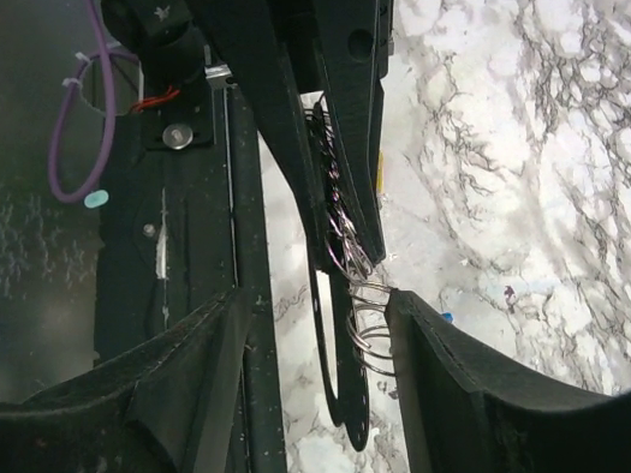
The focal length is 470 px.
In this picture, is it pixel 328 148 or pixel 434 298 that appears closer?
pixel 328 148

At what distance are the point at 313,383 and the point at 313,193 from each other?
10.33 inches

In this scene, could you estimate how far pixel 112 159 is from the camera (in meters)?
0.475

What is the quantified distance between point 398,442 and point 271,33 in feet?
1.089

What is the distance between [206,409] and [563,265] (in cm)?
39.6

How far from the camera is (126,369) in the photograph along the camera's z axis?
0.284ft

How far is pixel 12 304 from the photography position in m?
0.426

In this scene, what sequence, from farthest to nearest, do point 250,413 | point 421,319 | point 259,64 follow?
point 250,413
point 259,64
point 421,319

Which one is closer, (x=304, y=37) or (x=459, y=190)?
(x=304, y=37)

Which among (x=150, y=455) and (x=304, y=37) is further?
(x=304, y=37)

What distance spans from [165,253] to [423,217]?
241mm

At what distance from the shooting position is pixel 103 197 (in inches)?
18.06

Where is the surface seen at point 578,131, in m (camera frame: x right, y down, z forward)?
(0.267, -0.107, 0.464)

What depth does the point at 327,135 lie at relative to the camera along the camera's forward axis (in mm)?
167

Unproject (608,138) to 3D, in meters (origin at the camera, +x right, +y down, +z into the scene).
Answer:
(0.295, -0.099, 0.459)

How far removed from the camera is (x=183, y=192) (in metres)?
0.459

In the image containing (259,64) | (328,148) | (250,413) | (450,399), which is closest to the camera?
(450,399)

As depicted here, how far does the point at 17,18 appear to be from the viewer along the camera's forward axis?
550 millimetres

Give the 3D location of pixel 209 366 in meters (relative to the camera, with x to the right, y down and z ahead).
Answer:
(-0.025, 0.030, 0.110)

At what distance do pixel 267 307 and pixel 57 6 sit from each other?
439 mm

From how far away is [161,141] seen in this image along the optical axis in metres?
0.477

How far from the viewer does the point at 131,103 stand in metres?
0.501

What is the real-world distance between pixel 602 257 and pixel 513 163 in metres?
0.119
